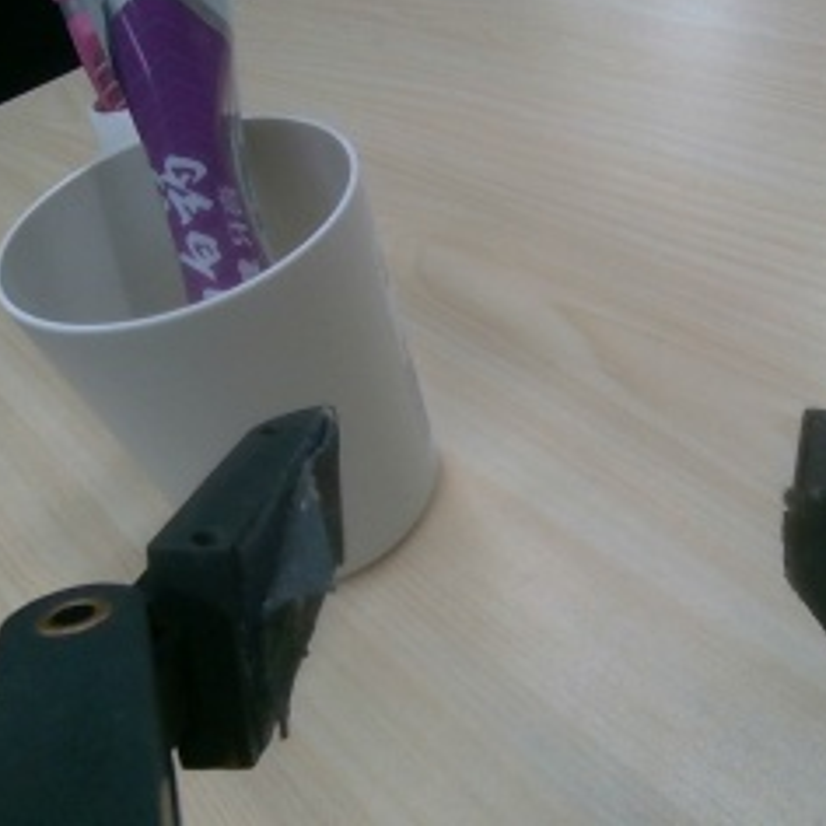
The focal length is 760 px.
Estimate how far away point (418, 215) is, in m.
0.317
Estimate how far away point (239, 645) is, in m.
0.069
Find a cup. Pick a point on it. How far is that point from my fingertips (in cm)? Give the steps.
Where the fingertips would meet: pixel (555, 450), depth ≈ 11.2 cm
Cup: pixel (183, 372), depth ≈ 14.1 cm
Forward = object depth - fingertip depth = 14.1 - 11.2 = 2.9 cm
Right of the fingertips ≈ -6.7 cm
Down from the fingertips ≈ -1.3 cm
Straight-line distance = sqrt(forward^2 + right^2 + down^2) = sqrt(2.9^2 + (-6.7)^2 + (-1.3)^2) = 7.4 cm
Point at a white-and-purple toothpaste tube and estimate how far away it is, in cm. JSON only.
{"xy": [169, 33], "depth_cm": 14.4}
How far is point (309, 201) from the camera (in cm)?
18.8
